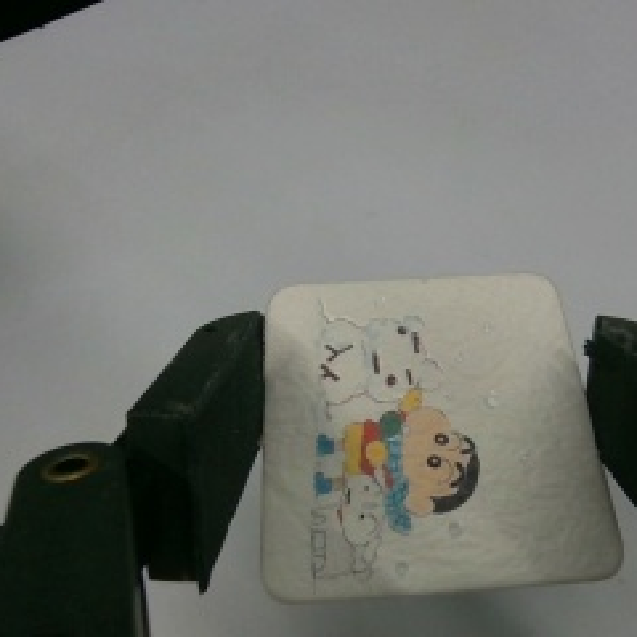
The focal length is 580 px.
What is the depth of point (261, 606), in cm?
13.7
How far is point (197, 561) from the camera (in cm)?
6.7
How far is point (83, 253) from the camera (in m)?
0.212
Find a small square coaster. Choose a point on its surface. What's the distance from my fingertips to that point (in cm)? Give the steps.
Where the fingertips would meet: at (421, 362), depth ~ 11.2 cm
Small square coaster: at (436, 487), depth ~ 8.4 cm
Ahead = object depth - fingertip depth = 8.4 - 11.2 = -2.8 cm
Right of the fingertips ~ 0.0 cm
Down from the fingertips ~ 1.6 cm
Straight-line distance = sqrt(ahead**2 + right**2 + down**2) = sqrt((-2.8)**2 + 0.0**2 + 1.6**2) = 3.2 cm
